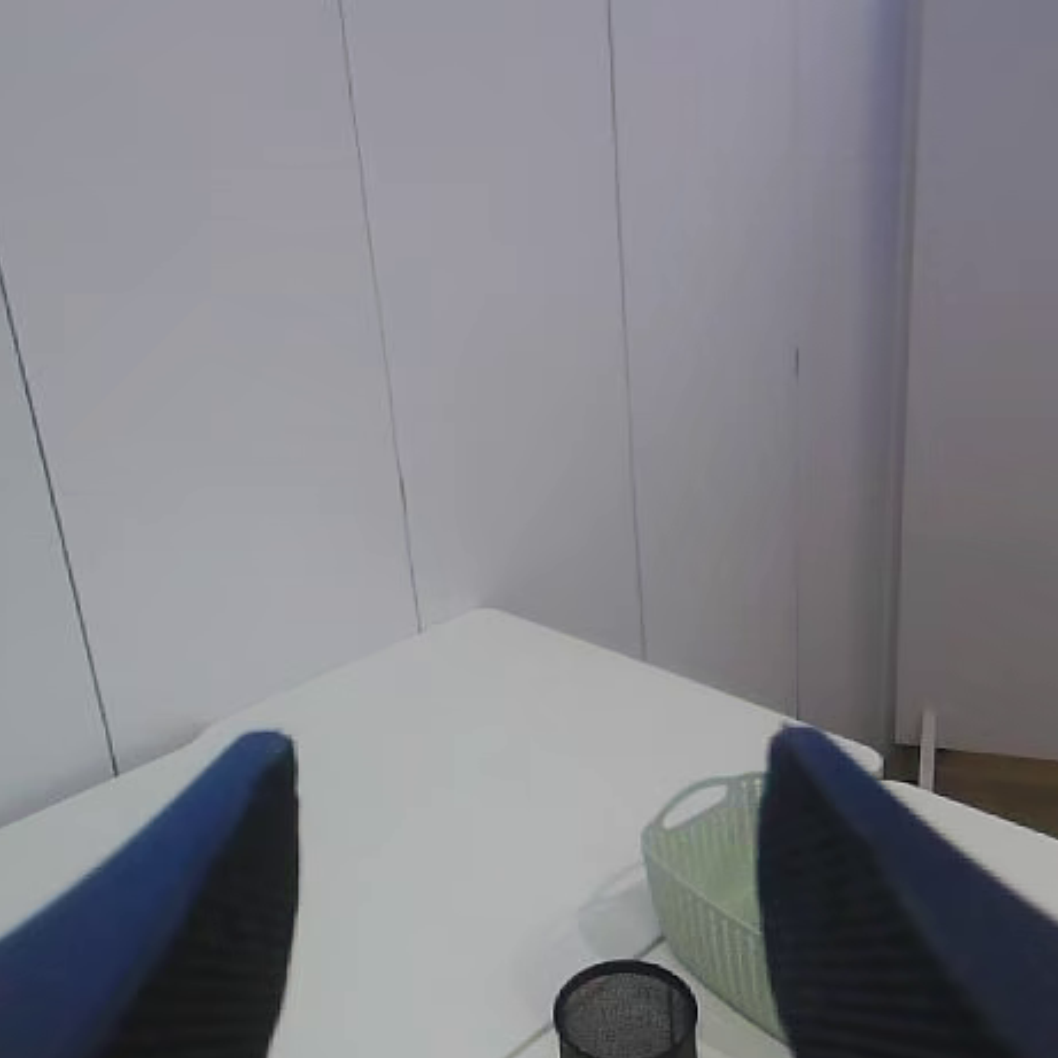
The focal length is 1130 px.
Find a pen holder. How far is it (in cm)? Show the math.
Location: (625, 1040)
Endpoints: (556, 1030), (696, 1030)
Apparent size = 696 - 556 = 140 px
Real size ≈ 8.2 cm
Depth = focal length * real size / apparent size = 1130 * 8.2 / 140 = 66.2 cm
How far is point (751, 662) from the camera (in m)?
1.930
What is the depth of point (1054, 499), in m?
1.926
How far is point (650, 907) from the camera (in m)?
0.896
